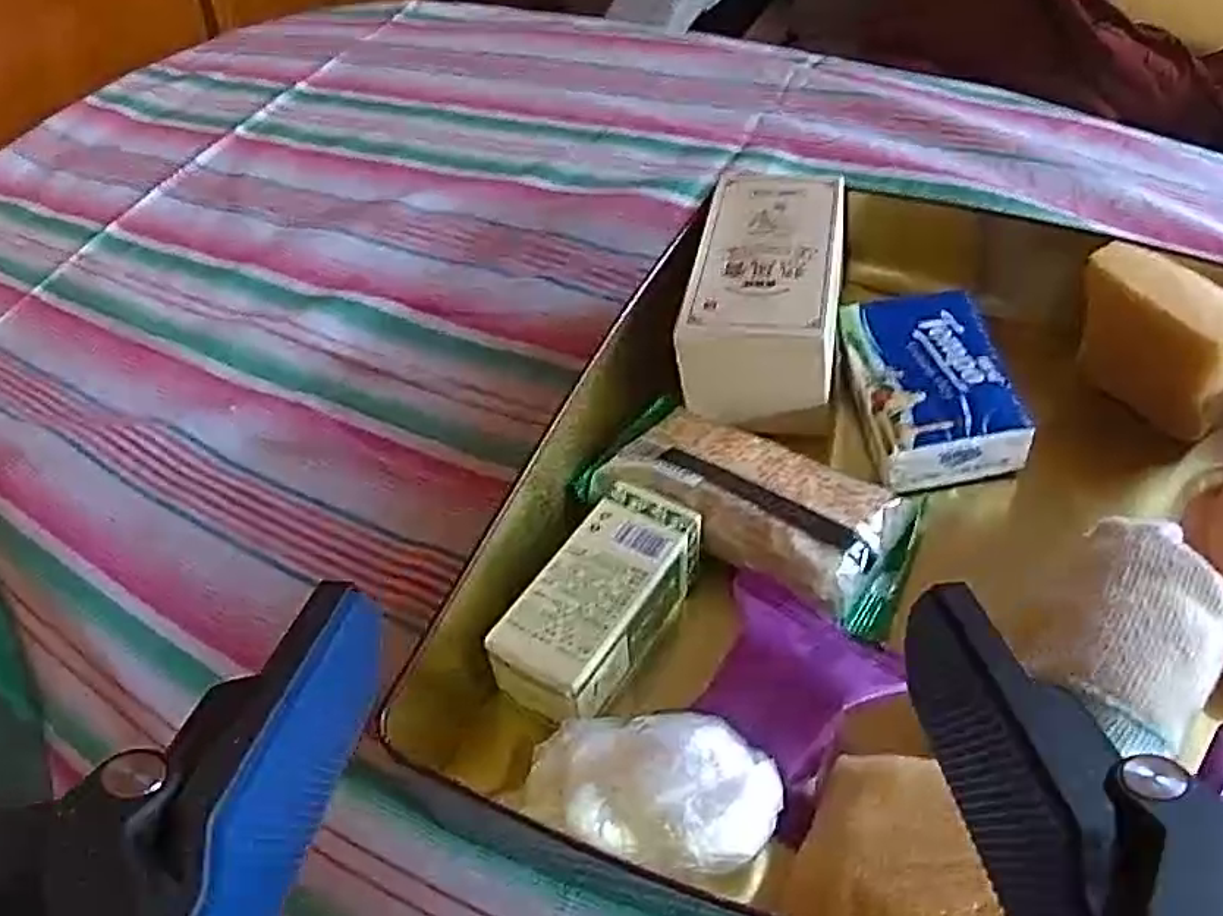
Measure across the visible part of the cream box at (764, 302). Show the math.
Physical size ≈ 5.2 cm
Opposite edges: (684, 296), (837, 308)
Apparent size = √((837 − 684)² + (308 − 296)²) = 153 px
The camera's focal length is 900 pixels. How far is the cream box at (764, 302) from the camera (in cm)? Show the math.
Depth = focal length × physical size ÷ apparent size = 900 × 5.2 ÷ 153 = 30.6 cm
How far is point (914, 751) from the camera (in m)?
0.234
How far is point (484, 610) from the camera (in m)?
0.239
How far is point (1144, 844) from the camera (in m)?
0.064
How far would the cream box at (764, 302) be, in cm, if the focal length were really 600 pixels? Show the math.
Depth = focal length × physical size ÷ apparent size = 600 × 5.2 ÷ 153 = 20.4 cm
